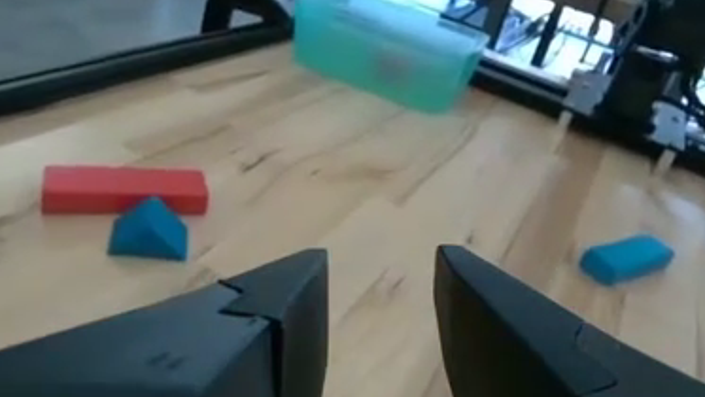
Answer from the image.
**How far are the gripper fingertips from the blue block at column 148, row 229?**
23 cm

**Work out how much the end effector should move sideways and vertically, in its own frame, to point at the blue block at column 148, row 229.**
left by 10 cm, down by 8 cm

